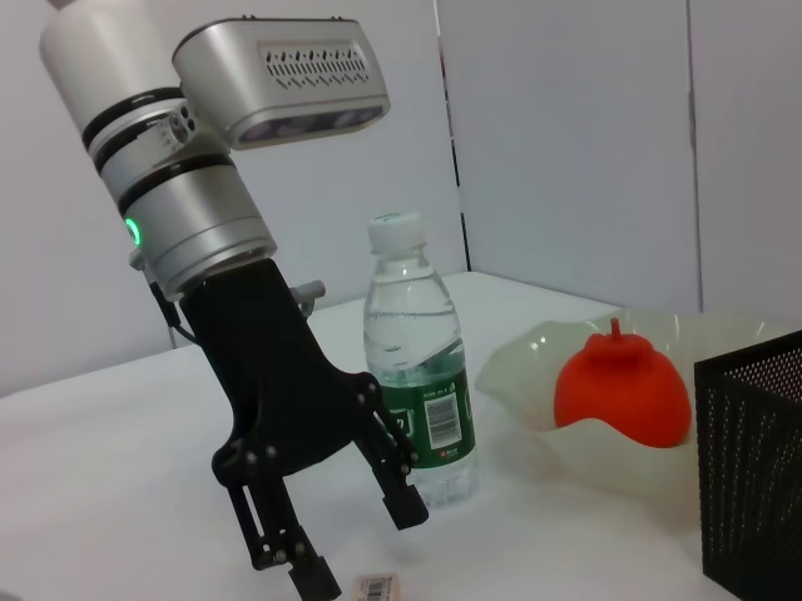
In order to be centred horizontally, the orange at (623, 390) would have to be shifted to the left.
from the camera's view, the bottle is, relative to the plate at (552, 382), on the left.
